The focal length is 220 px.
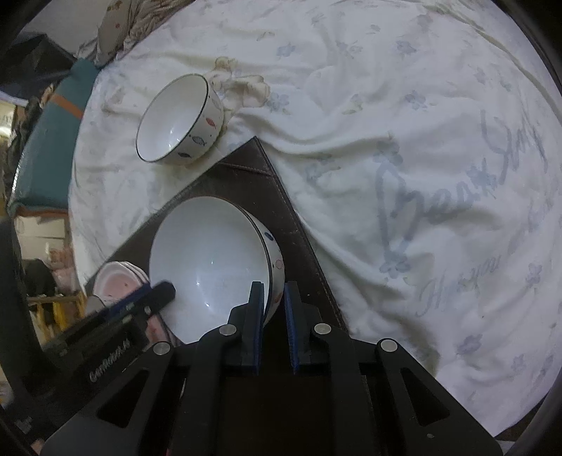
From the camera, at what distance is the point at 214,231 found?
0.16 m

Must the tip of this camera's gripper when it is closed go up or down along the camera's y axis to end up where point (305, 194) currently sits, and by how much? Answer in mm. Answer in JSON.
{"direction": "up", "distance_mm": 69}

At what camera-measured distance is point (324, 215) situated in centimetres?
16.5

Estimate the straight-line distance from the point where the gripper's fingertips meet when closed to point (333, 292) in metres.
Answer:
0.06

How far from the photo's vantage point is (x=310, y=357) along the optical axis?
0.216 feet

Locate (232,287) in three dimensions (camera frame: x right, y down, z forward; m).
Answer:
(-0.031, 0.042, 0.166)

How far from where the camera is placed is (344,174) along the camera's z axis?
0.15m

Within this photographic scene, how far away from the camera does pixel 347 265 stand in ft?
0.50

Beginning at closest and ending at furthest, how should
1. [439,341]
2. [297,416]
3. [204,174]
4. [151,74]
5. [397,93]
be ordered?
1. [439,341]
2. [397,93]
3. [297,416]
4. [204,174]
5. [151,74]

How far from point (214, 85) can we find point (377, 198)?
0.791 ft

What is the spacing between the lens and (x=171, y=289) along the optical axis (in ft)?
0.53

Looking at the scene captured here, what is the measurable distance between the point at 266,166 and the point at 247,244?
7.8 cm

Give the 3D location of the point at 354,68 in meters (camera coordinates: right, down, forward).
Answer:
(0.078, -0.157, 0.149)

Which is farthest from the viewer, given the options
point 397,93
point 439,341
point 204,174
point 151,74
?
point 151,74

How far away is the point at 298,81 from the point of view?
0.570 ft

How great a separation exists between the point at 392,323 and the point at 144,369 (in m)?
0.16

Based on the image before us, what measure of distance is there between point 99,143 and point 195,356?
1.807 ft

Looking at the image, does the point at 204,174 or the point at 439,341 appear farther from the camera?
the point at 204,174

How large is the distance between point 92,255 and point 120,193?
161 mm

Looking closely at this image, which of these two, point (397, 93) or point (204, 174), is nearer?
point (397, 93)

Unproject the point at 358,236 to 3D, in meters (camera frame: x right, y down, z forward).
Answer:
(0.062, 0.002, 0.148)

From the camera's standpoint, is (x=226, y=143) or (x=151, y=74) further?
(x=151, y=74)

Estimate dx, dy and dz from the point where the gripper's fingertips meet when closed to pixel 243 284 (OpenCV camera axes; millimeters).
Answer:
(-23, 3, 33)

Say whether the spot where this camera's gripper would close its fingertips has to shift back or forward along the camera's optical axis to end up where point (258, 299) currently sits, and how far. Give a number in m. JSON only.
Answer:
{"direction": "back", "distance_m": 0.029}

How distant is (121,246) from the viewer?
0.28 m

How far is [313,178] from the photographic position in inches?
6.69

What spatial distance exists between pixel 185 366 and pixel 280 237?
0.13 meters
